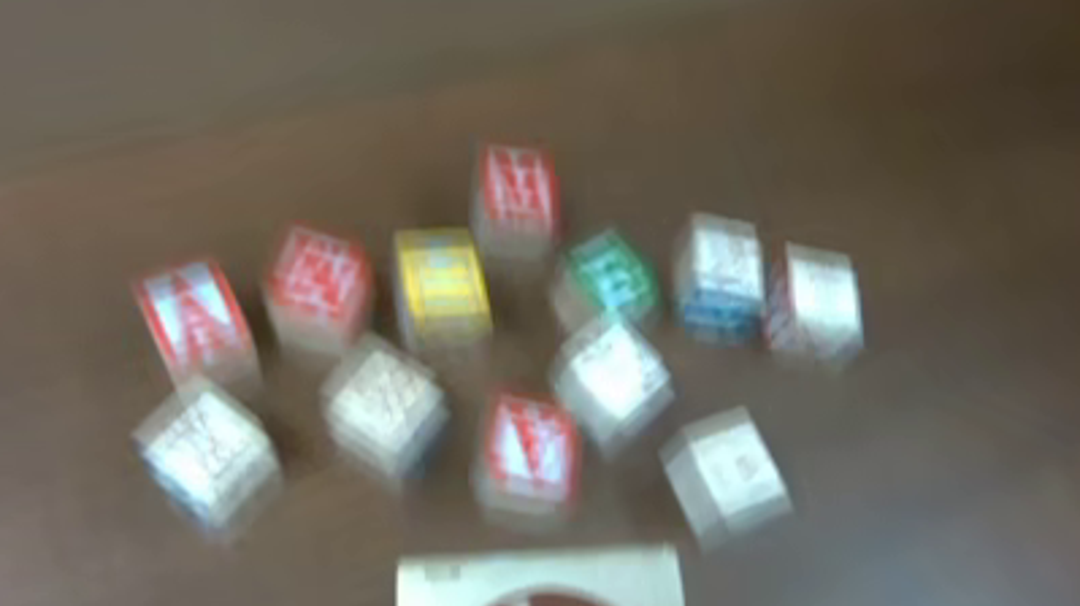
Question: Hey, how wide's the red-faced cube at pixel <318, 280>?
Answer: about 1.5 inches

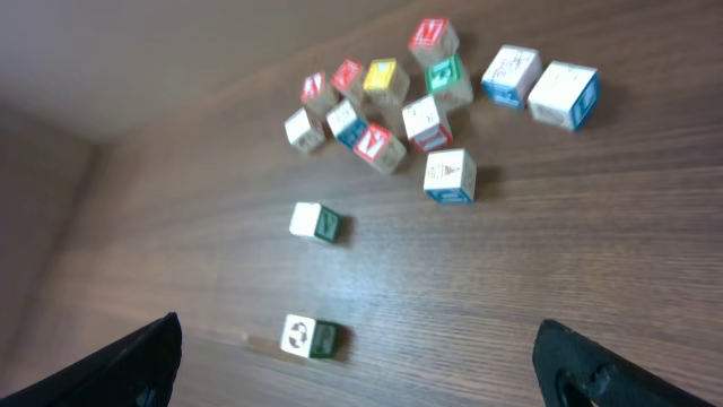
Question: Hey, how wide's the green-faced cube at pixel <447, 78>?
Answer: about 1.2 inches

